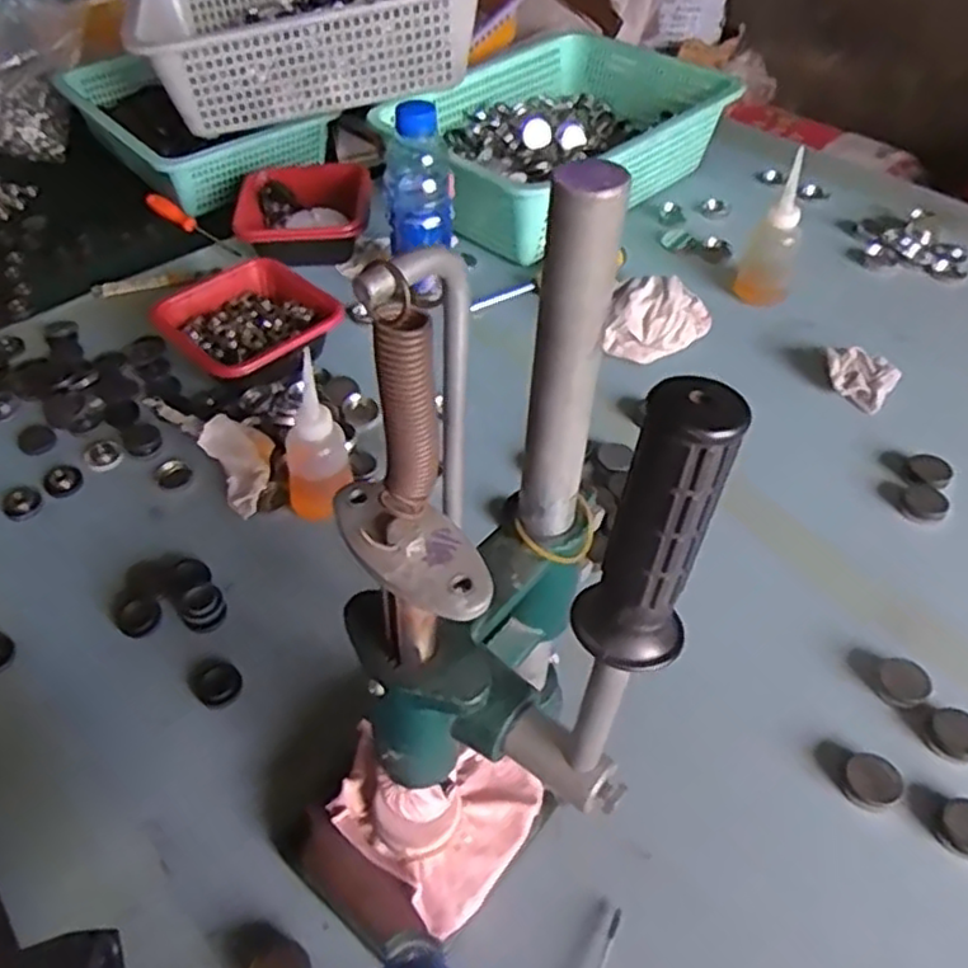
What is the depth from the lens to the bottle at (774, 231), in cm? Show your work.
Opposite edges: (800, 146), (754, 306)
Real size across the view ≈ 17.0 cm
Size in pixels = √((800 − 754)² + (306 − 146)²) = 166 px
Focal length ≈ 800 px
Depth = focal length × real size / size in pixels = 800 × 17.0 / 166 = 81.9 cm
